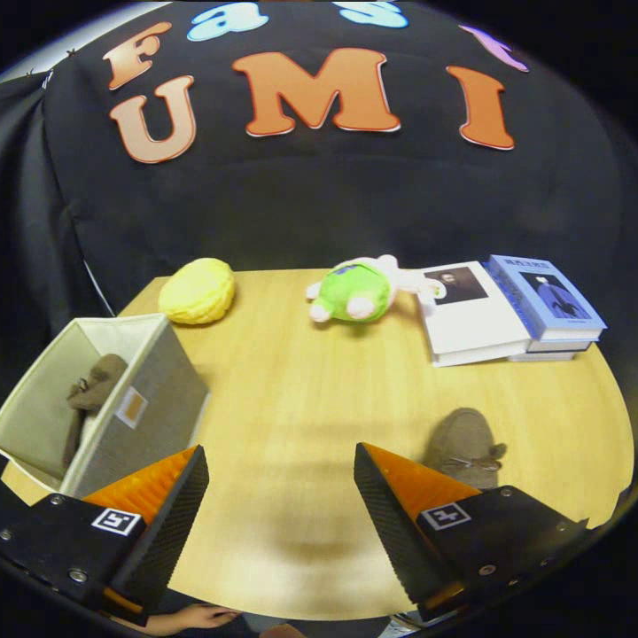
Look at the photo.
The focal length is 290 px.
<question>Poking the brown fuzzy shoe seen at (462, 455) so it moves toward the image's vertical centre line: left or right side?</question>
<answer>right</answer>
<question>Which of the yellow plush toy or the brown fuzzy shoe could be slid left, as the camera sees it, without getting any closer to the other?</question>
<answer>the yellow plush toy</answer>
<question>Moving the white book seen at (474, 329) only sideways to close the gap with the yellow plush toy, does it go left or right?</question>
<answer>left</answer>
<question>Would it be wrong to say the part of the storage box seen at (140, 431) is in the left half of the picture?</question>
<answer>no</answer>
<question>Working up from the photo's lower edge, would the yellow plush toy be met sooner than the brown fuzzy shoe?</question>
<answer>no</answer>
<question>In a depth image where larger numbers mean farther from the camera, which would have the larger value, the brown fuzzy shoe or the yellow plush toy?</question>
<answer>the yellow plush toy</answer>
